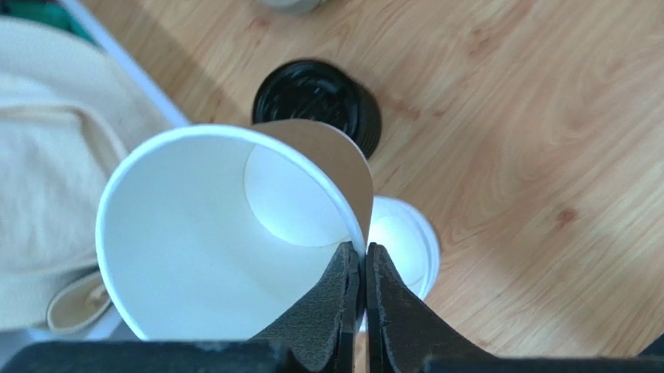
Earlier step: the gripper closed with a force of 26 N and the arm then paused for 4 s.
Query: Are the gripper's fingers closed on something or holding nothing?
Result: They are closed on the rim of a cup.
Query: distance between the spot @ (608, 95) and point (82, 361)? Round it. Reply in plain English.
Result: Roughly 43 cm in a straight line.
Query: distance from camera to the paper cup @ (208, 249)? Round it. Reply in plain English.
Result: Its depth is about 19 cm.
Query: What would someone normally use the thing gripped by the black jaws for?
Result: It is normally used for holding a drink.
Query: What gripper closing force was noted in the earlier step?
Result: The gripper closed with a force of 26 N.
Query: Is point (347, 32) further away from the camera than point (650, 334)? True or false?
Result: True.
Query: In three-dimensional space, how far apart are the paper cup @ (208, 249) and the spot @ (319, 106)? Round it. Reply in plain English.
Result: It's about 22 cm.
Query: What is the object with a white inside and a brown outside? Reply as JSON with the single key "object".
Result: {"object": "paper cup"}
